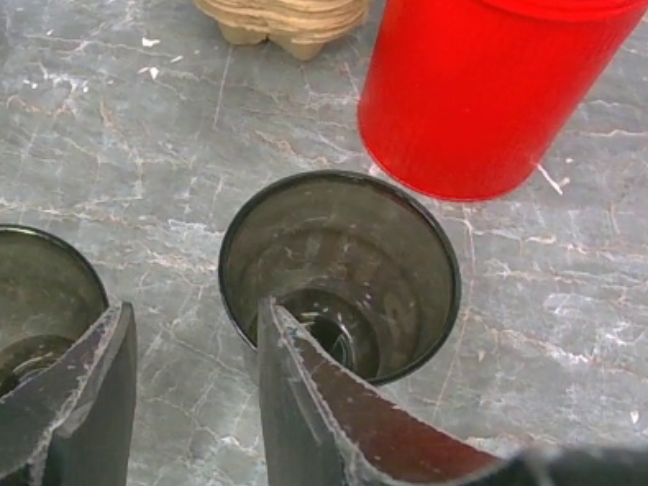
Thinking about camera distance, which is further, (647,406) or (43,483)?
(647,406)

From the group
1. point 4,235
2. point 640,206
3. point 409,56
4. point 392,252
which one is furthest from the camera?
point 640,206

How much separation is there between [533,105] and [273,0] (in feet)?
0.459

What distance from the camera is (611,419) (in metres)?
0.356

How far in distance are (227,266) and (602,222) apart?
0.234 m

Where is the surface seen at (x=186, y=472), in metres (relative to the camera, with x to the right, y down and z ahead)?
(-0.063, 0.103, 0.314)

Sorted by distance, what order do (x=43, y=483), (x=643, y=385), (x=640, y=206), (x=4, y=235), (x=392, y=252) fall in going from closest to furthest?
(x=43, y=483)
(x=4, y=235)
(x=392, y=252)
(x=643, y=385)
(x=640, y=206)

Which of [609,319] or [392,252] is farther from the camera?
[609,319]

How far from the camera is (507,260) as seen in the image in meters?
0.390

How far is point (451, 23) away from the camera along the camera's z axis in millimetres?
310

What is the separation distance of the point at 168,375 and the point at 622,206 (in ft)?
0.857

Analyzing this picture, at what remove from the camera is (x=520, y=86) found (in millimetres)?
325

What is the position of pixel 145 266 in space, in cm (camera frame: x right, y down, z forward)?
(-9.3, 1.2, 35.8)

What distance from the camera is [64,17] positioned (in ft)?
1.419

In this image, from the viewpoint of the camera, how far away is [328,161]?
40.4cm

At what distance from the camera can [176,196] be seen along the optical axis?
0.381 m

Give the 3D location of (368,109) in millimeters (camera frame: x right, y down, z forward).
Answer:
(22, -73, 398)

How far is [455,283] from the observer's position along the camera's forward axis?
0.889ft

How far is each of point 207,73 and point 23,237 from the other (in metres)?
0.201

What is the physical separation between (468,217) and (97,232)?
0.652 ft

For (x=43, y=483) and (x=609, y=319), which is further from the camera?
(x=609, y=319)

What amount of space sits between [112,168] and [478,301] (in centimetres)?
20.7

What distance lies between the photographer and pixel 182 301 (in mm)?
352
